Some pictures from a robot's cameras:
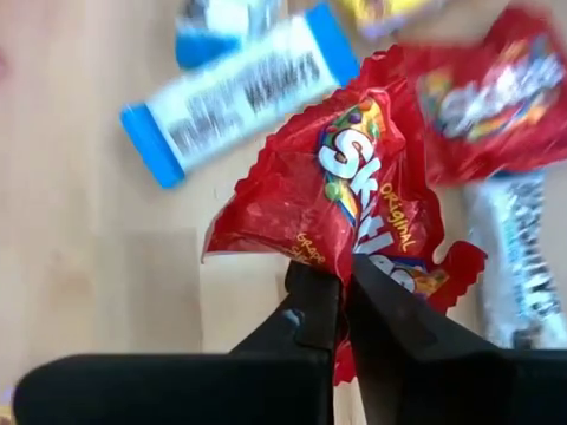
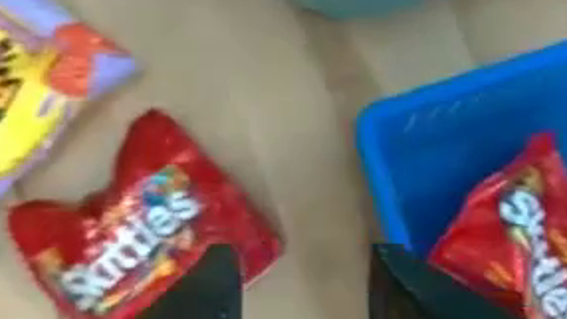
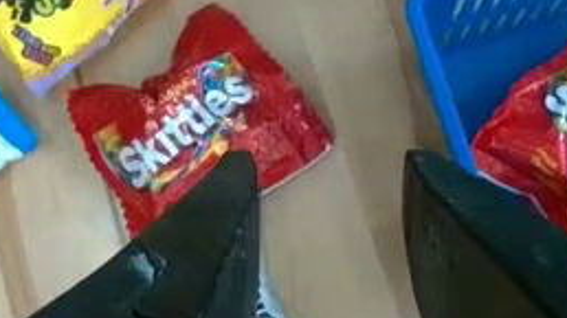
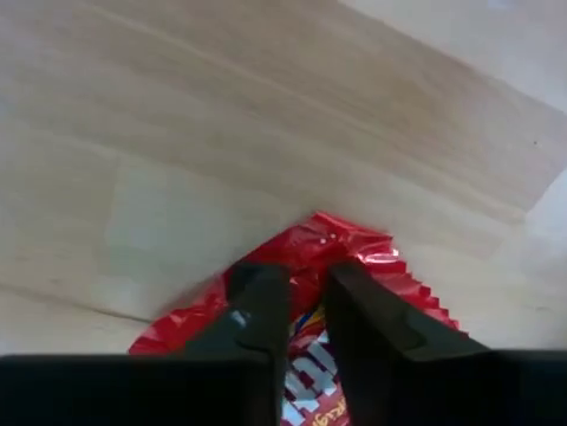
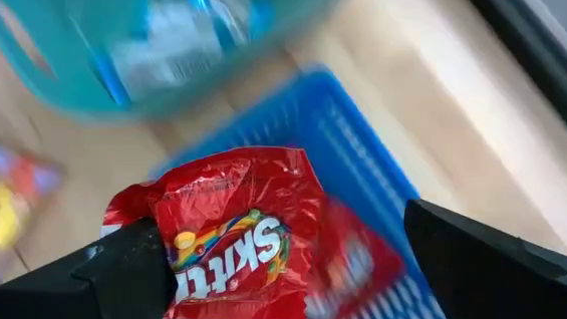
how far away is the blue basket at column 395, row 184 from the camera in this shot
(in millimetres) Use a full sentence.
From the lens, the blue basket at column 395, row 184 is about 173 mm away.
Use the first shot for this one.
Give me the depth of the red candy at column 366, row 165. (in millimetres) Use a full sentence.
The distance from the camera to the red candy at column 366, row 165 comes out to 96 mm.
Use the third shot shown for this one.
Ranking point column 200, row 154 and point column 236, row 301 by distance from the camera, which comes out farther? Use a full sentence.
Comparing point column 236, row 301 and point column 200, row 154, the more distant object is point column 200, row 154.
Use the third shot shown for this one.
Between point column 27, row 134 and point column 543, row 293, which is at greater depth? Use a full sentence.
Between point column 27, row 134 and point column 543, row 293, the object deeper in the scene is point column 27, row 134.
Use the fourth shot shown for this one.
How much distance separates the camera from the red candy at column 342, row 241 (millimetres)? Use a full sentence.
Along the camera's viewing axis, the red candy at column 342, row 241 is 97 mm out.
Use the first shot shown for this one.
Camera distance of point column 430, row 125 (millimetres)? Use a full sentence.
The estimated depth of point column 430, row 125 from the camera is 144 mm.
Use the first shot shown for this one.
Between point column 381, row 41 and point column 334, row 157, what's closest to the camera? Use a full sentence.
Weighing point column 381, row 41 against point column 334, row 157 for camera distance, the nearer is point column 334, row 157.
